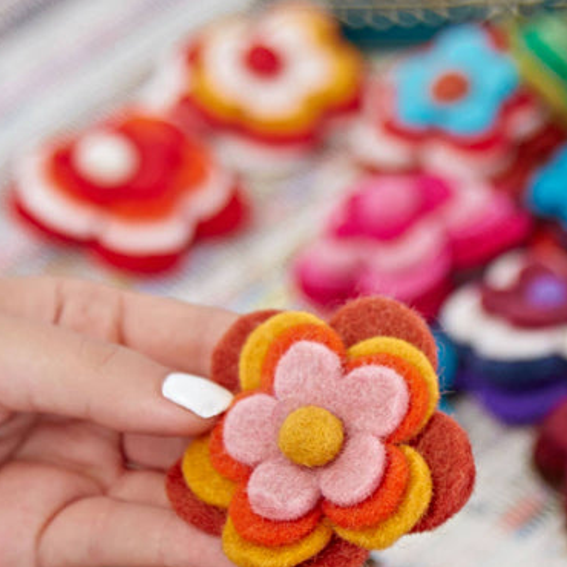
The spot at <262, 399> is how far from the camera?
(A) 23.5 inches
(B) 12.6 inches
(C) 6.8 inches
(A) 23.5 inches

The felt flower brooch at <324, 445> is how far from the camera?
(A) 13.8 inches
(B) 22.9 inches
(B) 22.9 inches

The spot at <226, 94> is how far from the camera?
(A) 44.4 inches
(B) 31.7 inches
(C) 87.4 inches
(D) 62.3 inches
(B) 31.7 inches

